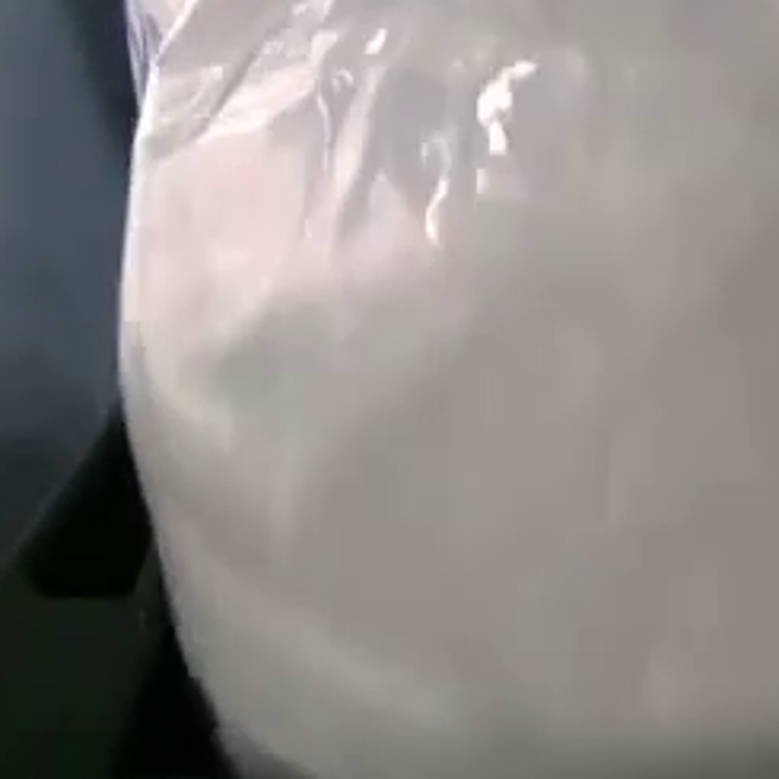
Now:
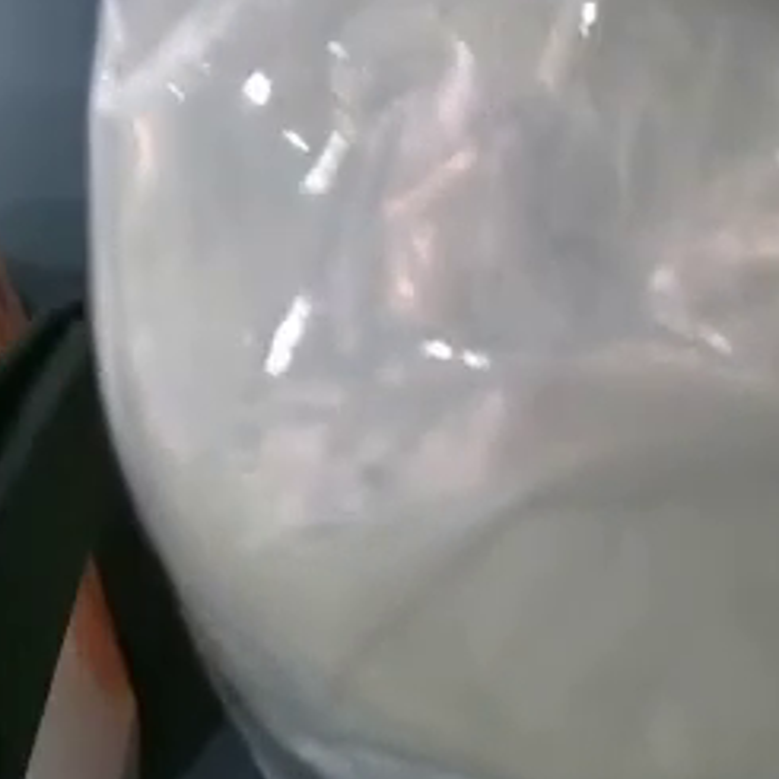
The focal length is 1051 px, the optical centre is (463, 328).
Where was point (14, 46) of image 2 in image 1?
out of view
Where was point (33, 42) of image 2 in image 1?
out of view
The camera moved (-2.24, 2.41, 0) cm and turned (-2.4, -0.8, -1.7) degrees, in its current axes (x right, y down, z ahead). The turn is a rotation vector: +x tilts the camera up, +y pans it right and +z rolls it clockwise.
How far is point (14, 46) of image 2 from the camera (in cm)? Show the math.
Same point in image 1: out of view, so can't triangulate
Depth ≈ 29.9 cm
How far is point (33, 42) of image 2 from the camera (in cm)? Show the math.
Same point in image 1: out of view, so can't triangulate
Depth ≈ 30.0 cm
